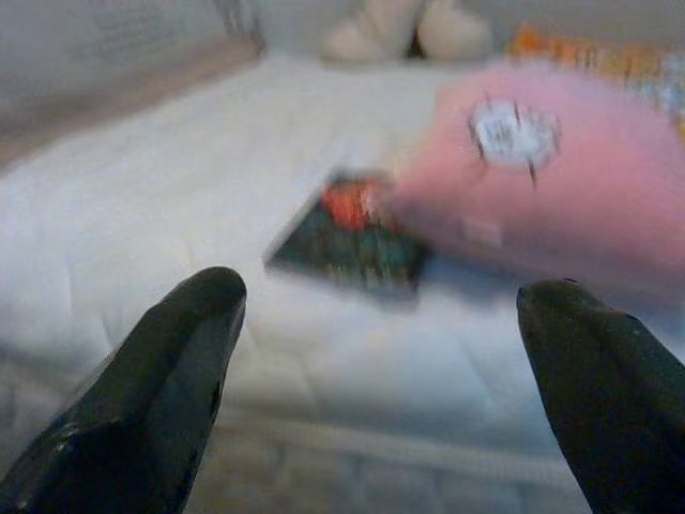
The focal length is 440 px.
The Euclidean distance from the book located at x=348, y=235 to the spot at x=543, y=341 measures 337 mm.
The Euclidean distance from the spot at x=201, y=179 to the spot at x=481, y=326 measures 392 mm.
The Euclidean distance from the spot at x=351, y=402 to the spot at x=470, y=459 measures 102 mm.
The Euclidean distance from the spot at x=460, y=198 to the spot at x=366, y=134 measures 406 mm.
